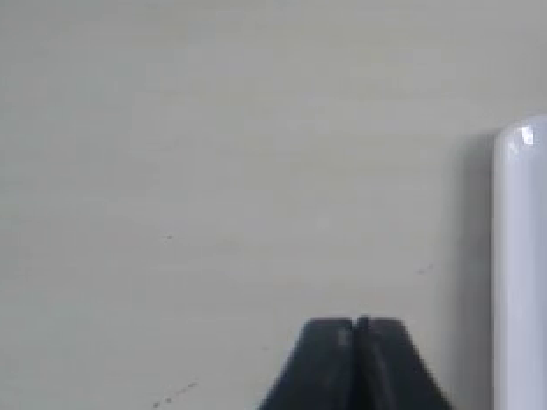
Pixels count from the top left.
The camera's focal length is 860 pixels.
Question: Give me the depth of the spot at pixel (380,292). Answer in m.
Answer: 0.369 m

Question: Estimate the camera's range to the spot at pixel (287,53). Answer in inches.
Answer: 21.1 in

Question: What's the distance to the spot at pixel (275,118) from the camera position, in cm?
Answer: 48.1 cm

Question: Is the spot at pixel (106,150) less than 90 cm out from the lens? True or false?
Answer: True

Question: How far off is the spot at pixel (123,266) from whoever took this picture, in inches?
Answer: 15.8 in

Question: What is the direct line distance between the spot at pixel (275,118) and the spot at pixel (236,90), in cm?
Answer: 4.0 cm

